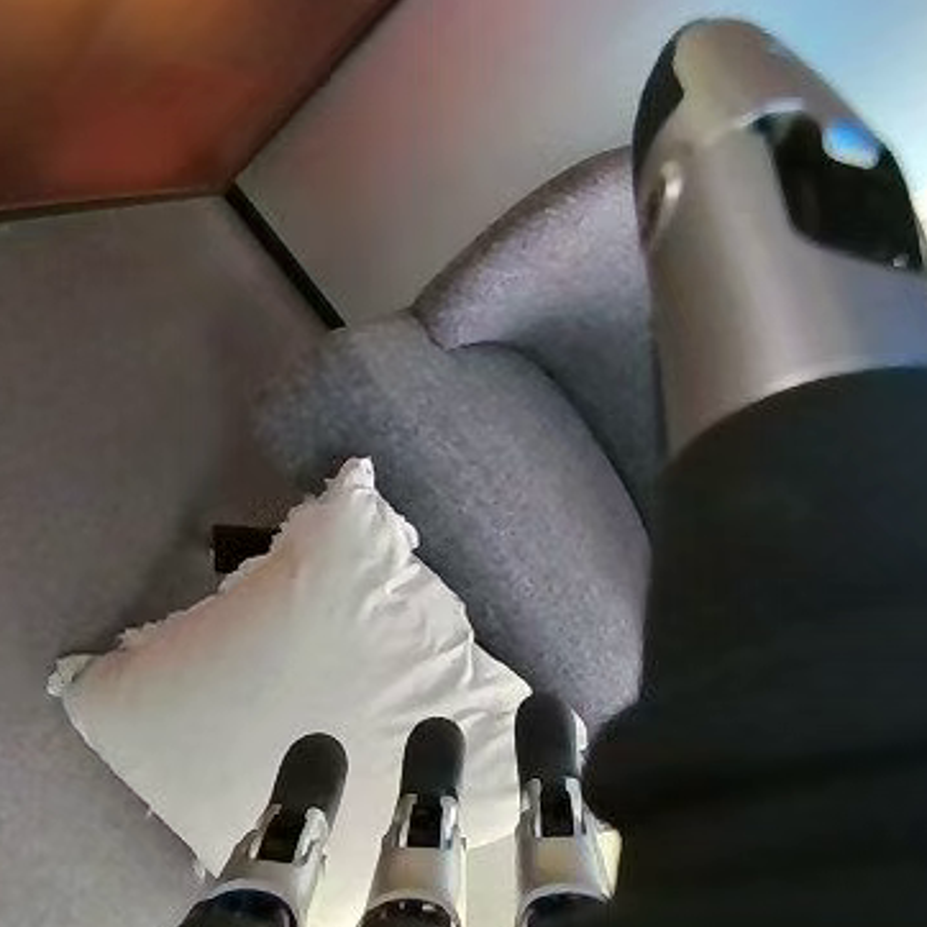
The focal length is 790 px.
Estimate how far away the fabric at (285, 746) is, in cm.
71.3
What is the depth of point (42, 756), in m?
0.718
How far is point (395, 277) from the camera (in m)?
1.470
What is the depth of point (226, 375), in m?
1.164
